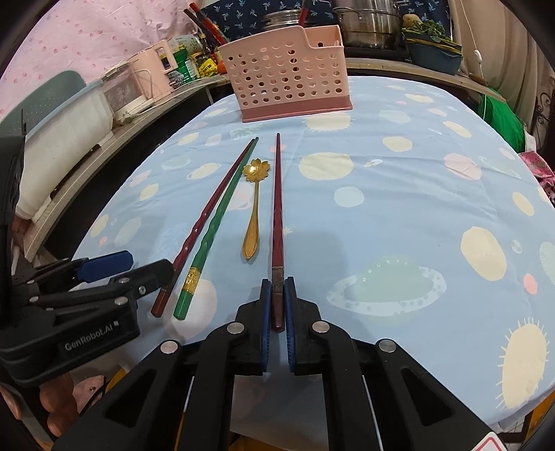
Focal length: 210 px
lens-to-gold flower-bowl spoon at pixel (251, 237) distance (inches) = 6.1
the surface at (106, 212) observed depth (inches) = 10.5
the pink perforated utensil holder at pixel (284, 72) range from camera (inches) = 9.7
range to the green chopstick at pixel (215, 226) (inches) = 6.9
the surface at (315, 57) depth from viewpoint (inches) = 8.7
